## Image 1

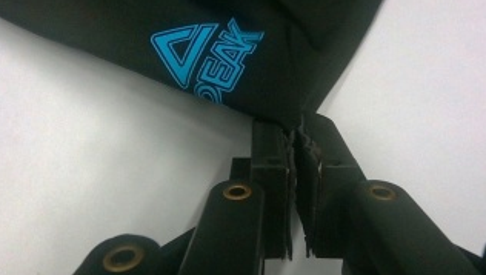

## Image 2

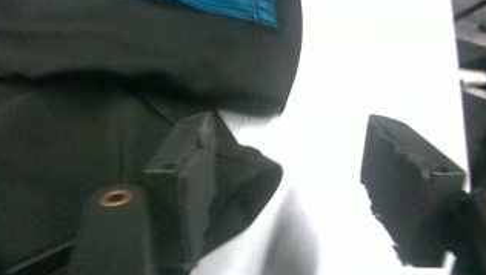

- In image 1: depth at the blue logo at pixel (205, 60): 9.9 centimetres
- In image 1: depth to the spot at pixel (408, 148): 11.5 centimetres
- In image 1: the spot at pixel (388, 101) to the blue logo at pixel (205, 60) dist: 7.0 centimetres
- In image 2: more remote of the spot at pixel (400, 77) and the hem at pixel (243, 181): the spot at pixel (400, 77)
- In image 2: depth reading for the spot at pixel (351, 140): 15.6 centimetres
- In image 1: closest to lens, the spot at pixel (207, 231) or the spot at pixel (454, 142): the spot at pixel (207, 231)
